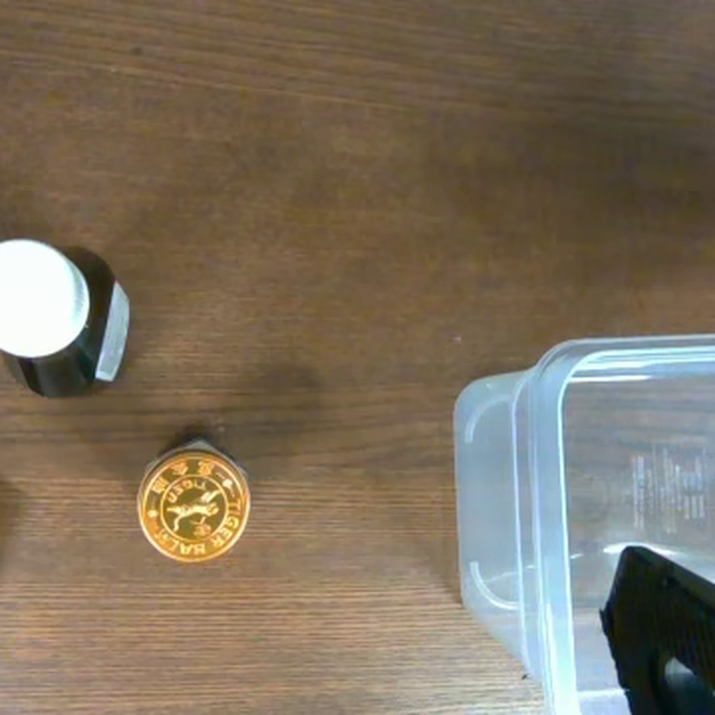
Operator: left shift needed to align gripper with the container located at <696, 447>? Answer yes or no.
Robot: No.
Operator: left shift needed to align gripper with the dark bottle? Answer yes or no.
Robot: Yes.
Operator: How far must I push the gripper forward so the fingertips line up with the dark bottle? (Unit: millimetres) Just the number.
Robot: 87
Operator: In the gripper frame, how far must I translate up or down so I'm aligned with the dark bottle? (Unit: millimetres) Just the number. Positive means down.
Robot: -12
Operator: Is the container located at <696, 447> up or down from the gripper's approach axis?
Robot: down
